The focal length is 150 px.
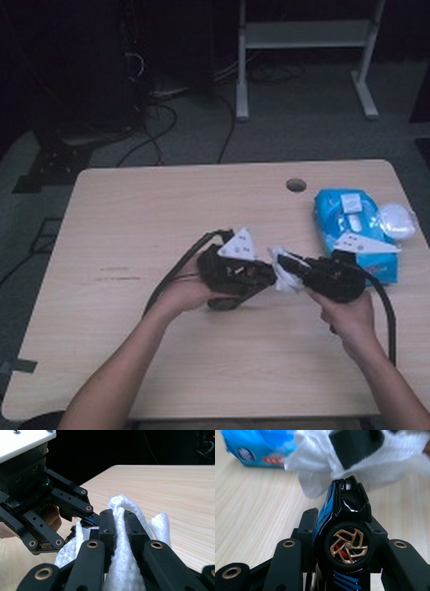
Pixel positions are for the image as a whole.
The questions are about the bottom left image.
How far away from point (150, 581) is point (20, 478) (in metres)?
0.123

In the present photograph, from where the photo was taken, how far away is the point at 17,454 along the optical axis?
103 millimetres

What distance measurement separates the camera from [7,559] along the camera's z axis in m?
0.333

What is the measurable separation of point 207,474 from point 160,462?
1135mm

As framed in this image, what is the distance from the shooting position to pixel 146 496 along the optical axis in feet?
1.202

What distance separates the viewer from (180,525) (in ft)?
0.849

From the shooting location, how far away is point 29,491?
0.144 meters

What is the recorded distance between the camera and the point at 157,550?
0.066 meters

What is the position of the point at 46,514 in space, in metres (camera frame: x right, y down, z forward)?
(-0.076, 0.005, 0.177)

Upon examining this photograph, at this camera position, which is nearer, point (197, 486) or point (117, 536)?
point (117, 536)

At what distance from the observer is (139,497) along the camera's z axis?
374 mm

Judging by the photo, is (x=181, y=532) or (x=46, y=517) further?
(x=181, y=532)

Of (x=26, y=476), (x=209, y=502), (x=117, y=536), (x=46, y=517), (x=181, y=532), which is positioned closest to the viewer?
(x=117, y=536)

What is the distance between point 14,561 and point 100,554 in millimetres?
343

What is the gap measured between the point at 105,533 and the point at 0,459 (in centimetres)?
8.8

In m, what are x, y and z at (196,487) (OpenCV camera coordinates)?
(0.198, -0.050, 0.333)

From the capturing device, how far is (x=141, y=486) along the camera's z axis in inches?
16.59

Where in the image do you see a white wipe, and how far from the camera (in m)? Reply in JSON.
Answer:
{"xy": [134, 563], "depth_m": 0.073}
